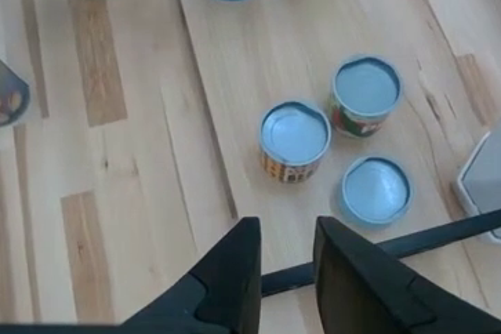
(1) Along the approach direction, how far is the white hexagonal pot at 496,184 past the fingertips?
Solution: 10.6 inches
(2) Is the small can at 297,131 leftward or rightward of the gripper?
Solution: right
(3) Along the approach direction, how far is the small can at 297,131 past the fingertips?
Solution: 11.9 inches
(4) sideways move needed to align with the white hexagonal pot?
Solution: 8.3 inches right
